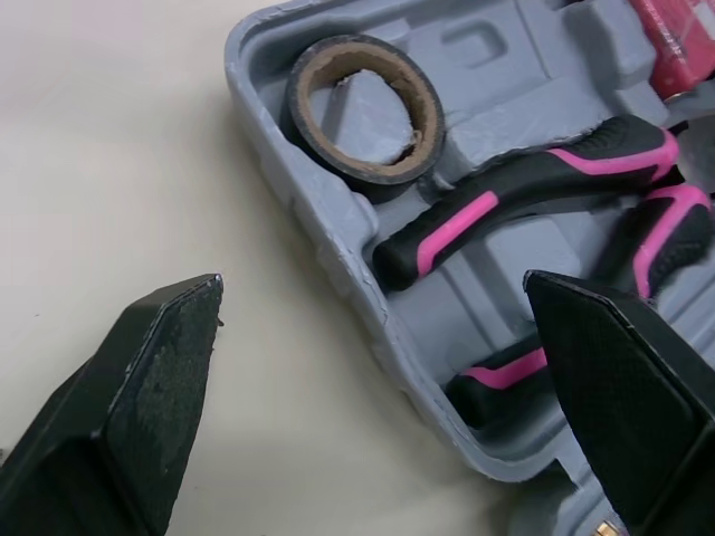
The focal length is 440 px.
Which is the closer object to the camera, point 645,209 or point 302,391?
point 302,391

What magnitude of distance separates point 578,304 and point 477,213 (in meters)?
0.037

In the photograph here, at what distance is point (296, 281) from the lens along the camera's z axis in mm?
105

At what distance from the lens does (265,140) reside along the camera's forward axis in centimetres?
9.5

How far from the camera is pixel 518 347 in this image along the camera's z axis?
0.353ft

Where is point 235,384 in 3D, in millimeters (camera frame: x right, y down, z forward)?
(-27, 26, 96)

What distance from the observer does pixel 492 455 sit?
9.3 cm

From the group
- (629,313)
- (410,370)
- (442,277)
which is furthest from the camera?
(442,277)

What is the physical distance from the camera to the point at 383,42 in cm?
11.1

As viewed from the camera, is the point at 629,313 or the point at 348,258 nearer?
the point at 629,313

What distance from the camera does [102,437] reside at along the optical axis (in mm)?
53

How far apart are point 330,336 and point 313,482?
3.3 centimetres

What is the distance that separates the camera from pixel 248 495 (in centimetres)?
9.1

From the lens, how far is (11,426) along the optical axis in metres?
0.085

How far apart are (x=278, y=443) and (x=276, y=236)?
4.8 cm

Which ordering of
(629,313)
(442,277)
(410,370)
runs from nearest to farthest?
(629,313), (410,370), (442,277)

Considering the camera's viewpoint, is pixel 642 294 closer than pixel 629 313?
No

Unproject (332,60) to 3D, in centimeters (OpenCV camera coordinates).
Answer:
(-0.6, -5.0, 10.6)

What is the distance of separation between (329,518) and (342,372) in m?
0.032

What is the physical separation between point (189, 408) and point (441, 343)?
0.061 meters

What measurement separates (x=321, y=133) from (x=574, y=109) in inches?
3.27

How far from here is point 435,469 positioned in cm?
10.7

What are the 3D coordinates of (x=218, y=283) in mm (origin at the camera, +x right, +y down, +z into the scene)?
(-30, 3, 95)
